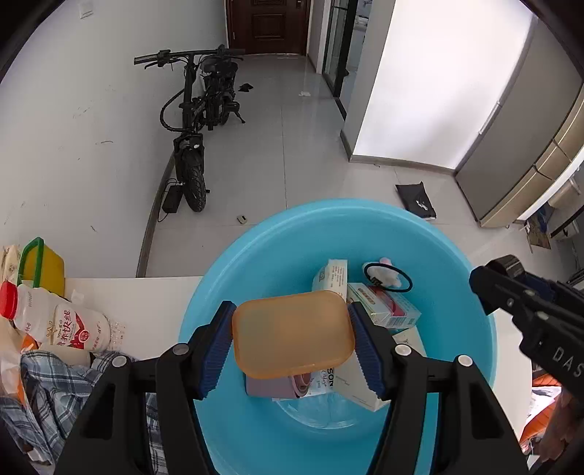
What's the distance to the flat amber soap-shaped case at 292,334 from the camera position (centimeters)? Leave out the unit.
10.0

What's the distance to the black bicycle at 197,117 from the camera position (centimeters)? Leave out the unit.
95.0

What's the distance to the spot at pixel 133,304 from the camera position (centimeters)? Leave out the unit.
26.2

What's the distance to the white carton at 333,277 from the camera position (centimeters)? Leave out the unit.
21.9

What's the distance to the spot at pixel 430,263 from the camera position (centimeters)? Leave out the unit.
21.0

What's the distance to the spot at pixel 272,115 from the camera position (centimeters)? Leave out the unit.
165.8

